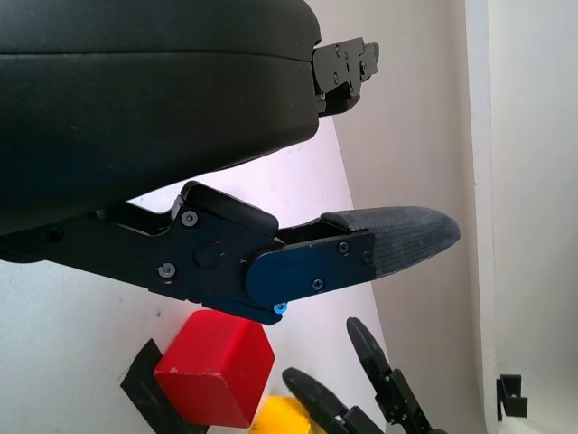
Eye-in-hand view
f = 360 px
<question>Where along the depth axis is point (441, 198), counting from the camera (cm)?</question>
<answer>About 51.7 centimetres from the camera.</answer>
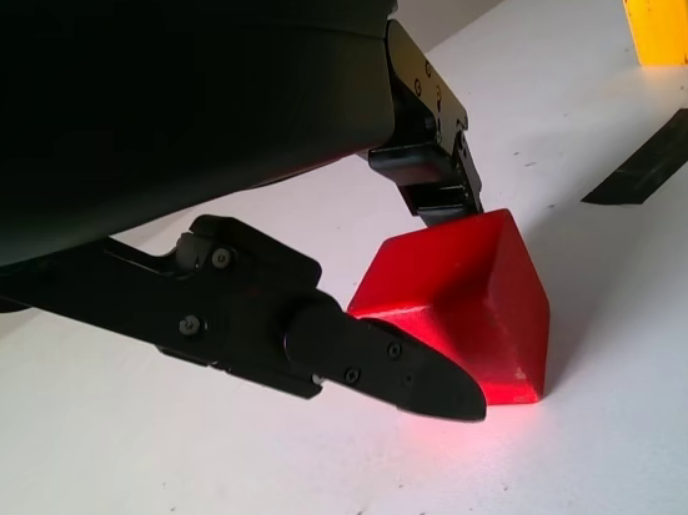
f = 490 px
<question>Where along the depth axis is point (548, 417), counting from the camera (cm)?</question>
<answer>About 14.7 centimetres from the camera.</answer>
